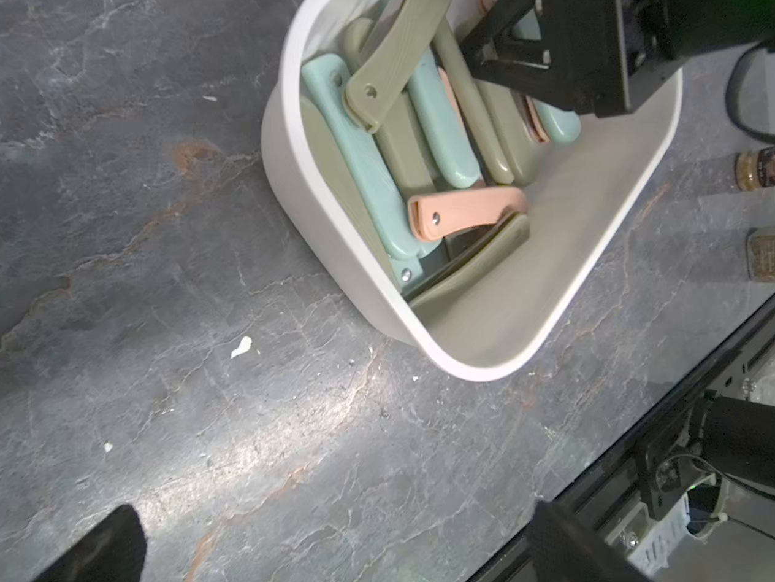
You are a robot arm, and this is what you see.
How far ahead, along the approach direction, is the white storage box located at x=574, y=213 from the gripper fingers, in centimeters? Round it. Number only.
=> 17
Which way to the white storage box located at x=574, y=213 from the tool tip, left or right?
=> right
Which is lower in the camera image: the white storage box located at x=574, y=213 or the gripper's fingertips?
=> the gripper's fingertips
